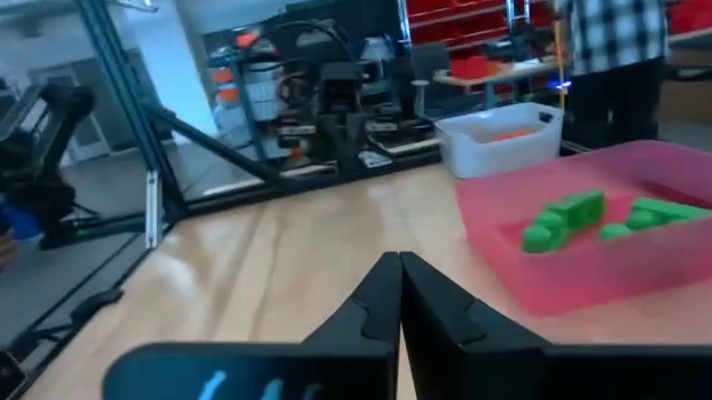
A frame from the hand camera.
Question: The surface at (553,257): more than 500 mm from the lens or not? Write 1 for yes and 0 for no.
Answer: 0

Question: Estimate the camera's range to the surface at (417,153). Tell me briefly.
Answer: Roughly 747 mm.

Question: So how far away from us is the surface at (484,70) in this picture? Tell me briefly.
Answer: 2247 mm or so.

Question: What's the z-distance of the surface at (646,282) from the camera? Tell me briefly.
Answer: Roughly 292 mm from the viewpoint.

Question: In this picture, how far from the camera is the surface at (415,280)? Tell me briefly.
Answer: Roughly 84 mm from the viewpoint.

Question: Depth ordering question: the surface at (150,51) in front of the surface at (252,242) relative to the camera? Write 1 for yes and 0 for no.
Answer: 0

